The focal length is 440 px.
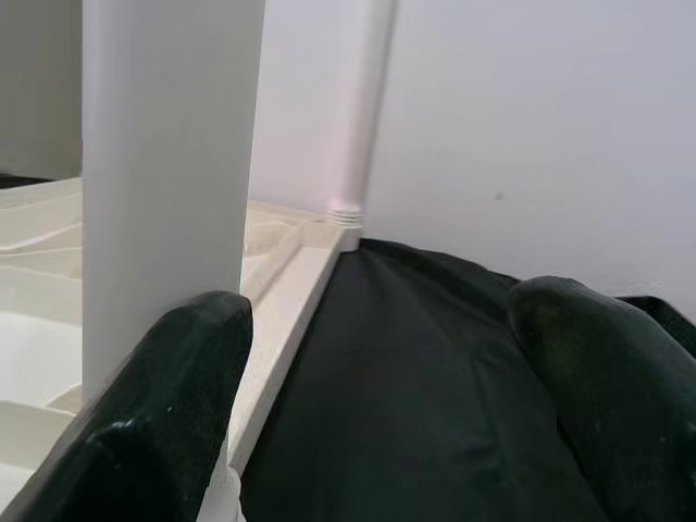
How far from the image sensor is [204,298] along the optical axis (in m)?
0.083

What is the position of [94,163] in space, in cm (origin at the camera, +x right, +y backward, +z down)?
(-4.6, -8.0, -1.7)

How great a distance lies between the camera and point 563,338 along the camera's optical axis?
82mm

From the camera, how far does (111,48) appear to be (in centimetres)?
7.3

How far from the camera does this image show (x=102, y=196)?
81 mm

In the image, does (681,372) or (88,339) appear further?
(88,339)

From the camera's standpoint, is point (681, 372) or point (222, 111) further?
point (222, 111)

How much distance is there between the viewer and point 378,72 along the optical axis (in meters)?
0.562

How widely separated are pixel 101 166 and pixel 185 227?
0.019 meters

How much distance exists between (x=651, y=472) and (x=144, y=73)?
0.101 meters

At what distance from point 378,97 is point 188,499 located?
0.574m

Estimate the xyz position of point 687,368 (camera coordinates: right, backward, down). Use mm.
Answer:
(49, -64, 16)

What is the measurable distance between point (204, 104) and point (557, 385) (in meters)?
0.088

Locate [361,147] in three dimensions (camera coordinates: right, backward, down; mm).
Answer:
(18, -596, -147)

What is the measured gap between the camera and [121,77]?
0.247ft

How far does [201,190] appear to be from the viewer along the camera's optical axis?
9.3cm

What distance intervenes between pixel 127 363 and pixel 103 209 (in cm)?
3.2

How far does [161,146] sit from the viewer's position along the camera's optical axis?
83mm

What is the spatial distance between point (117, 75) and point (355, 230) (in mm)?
537

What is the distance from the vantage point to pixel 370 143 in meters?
0.601
